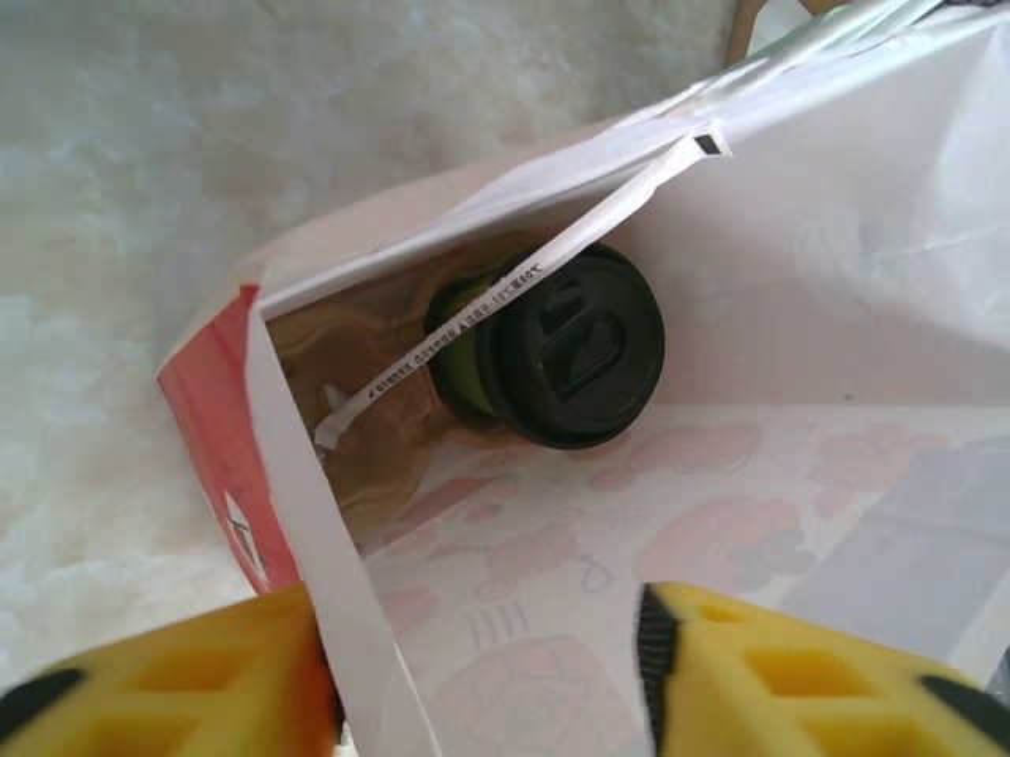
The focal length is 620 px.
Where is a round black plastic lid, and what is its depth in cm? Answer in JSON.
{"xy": [570, 358], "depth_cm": 24.6}
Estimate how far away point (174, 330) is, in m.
0.288
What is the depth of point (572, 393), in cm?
24.6
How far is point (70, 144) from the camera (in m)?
0.270
